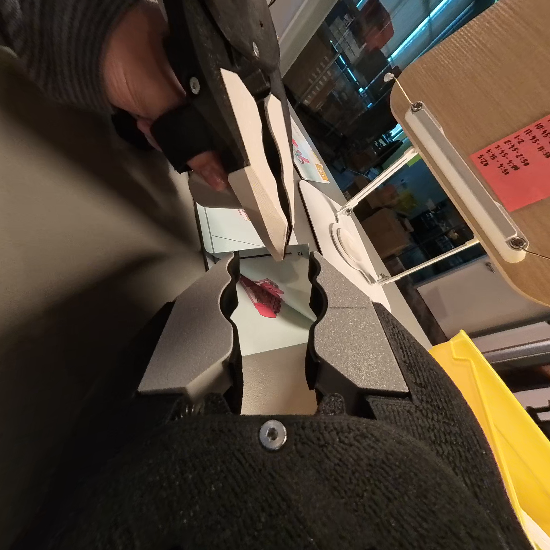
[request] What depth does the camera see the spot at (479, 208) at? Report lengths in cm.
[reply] roughly 23.7 cm
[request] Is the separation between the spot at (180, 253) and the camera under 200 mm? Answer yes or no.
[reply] yes
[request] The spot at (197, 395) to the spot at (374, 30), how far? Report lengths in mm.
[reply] roughly 4522 mm
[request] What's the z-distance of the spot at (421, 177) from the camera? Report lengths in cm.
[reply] roughly 402.4 cm
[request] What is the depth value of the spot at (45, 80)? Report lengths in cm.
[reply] roughly 12.0 cm
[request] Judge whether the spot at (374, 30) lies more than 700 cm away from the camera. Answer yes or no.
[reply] no
